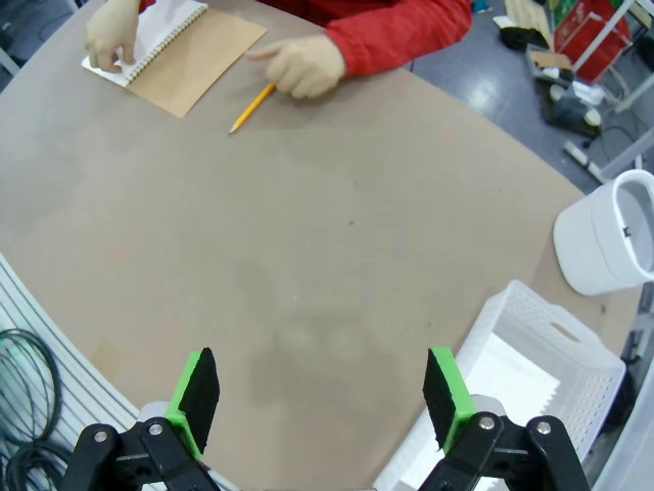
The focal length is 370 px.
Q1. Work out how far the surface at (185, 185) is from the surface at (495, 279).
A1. 41.5cm

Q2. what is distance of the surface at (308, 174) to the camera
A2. 46.1cm

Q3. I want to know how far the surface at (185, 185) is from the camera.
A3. 45.5cm

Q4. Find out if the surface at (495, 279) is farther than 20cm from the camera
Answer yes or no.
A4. Yes

